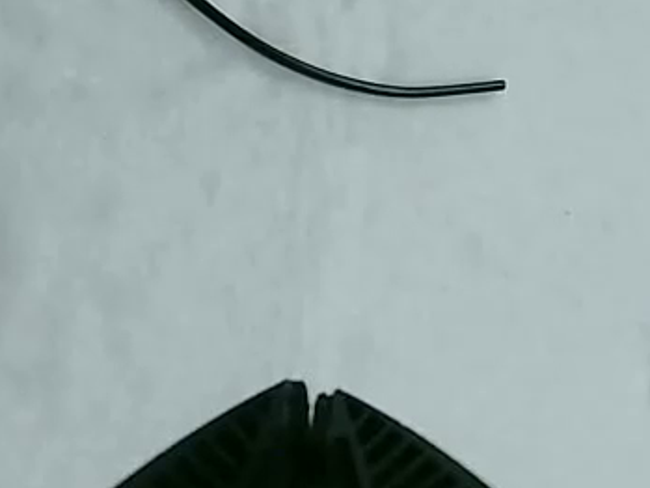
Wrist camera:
Need depth of pixel 168,414 from the camera.
Answer: 22cm, roughly.
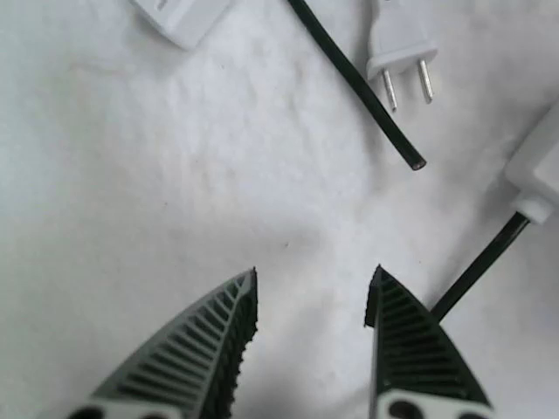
Need depth of pixel 224,226 from the camera.
Answer: 16cm, roughly.
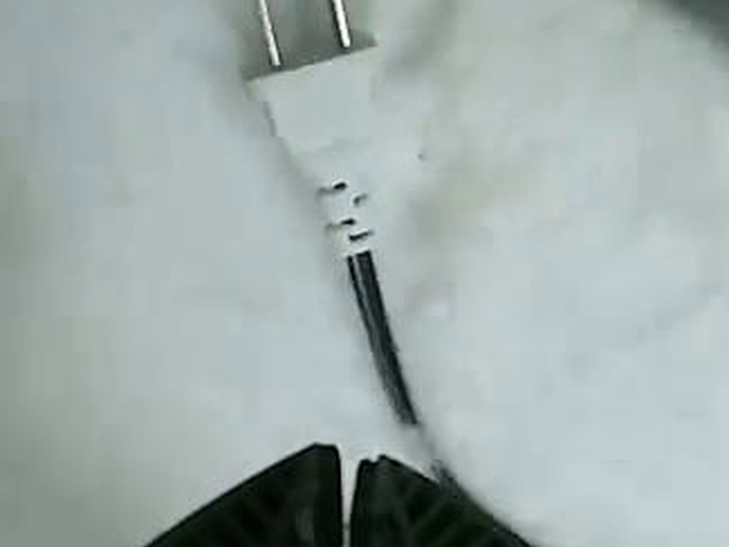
Need depth of pixel 229,99 from the camera.
Answer: 19cm, roughly.
